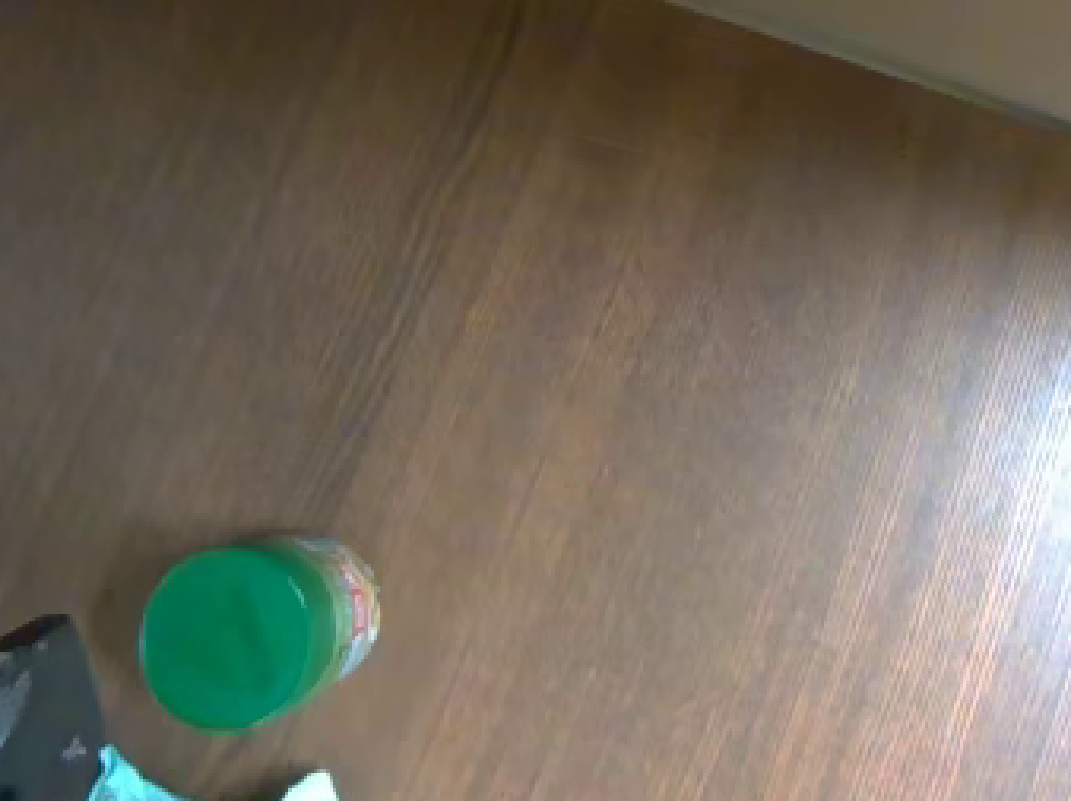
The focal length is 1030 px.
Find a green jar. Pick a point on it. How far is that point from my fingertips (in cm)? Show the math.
Where the fingertips would meet: at (631, 671), depth ≈ 9.5 cm
Green jar: at (267, 609), depth ≈ 37.3 cm
Forward = object depth − fingertip depth = 37.3 − 9.5 = 27.8 cm
Right of the fingertips ≈ -13.3 cm
Down from the fingertips ≈ 8.0 cm
Distance = √(forward² + right² + down²) = √(27.8² + (-13.3)² + 8.0²) = 31.8 cm
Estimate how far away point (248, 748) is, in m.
0.448
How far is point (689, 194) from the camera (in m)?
0.472
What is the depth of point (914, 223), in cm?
46.3
